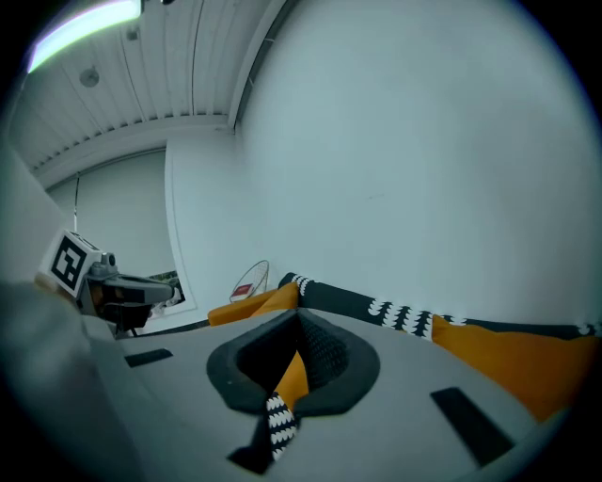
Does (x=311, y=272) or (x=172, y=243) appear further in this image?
(x=172, y=243)

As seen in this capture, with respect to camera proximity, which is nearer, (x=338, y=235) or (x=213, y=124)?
(x=338, y=235)

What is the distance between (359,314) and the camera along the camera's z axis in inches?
18.37

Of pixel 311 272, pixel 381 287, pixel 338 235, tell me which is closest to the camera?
pixel 381 287

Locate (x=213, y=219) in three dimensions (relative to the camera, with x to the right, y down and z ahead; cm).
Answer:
(-103.8, -20.8, 158.5)

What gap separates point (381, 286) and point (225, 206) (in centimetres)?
178.7

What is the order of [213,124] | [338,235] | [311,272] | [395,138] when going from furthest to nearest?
[213,124] > [311,272] > [338,235] > [395,138]

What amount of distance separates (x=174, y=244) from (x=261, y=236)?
3.635ft

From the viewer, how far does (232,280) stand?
5.234ft

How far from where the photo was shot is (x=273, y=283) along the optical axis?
4.503 feet

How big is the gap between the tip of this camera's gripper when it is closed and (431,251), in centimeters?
41.5

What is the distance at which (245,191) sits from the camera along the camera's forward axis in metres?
1.744

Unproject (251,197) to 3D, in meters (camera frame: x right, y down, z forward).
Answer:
(-0.560, -0.468, 1.607)

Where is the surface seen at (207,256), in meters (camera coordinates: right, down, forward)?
(-1.095, 0.236, 1.527)

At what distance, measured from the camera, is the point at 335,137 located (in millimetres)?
504

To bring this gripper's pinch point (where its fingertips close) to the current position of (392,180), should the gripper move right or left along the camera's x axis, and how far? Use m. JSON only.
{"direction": "right", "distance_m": 0.286}

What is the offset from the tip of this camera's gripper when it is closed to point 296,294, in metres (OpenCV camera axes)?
(-0.006, 0.282, 0.690)

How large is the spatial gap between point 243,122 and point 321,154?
180.4 cm

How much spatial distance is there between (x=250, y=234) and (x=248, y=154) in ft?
3.202

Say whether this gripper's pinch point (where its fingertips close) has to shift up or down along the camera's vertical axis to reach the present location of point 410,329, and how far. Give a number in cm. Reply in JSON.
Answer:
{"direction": "down", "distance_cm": 21.5}

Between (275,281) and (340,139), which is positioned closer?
(340,139)

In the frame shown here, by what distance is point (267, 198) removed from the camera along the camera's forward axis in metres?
1.213

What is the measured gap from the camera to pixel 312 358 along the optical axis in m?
0.083

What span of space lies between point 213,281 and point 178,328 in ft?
2.691

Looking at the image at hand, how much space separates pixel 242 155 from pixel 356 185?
73.22 inches

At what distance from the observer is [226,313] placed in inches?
33.13

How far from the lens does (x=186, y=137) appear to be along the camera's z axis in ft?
4.892
